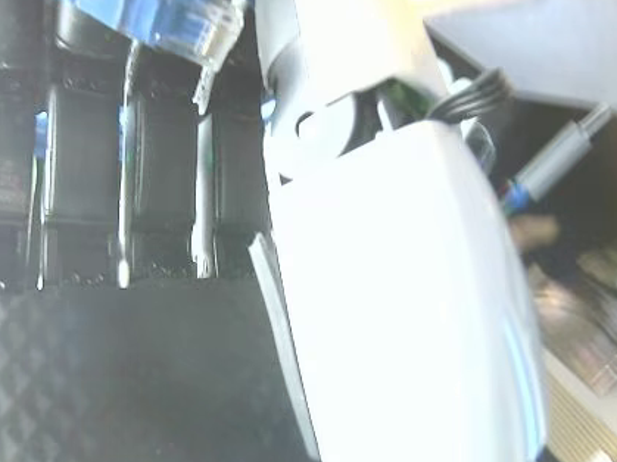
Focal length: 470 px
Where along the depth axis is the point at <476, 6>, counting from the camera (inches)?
Maybe 21.8 inches.

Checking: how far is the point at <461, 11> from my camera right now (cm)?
Roughly 59.6 centimeters.

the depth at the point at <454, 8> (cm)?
Approximately 59.4 centimeters.

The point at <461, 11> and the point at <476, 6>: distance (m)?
Close to 0.046 meters.

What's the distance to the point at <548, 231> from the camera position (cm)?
It's about 163.0 centimeters away.

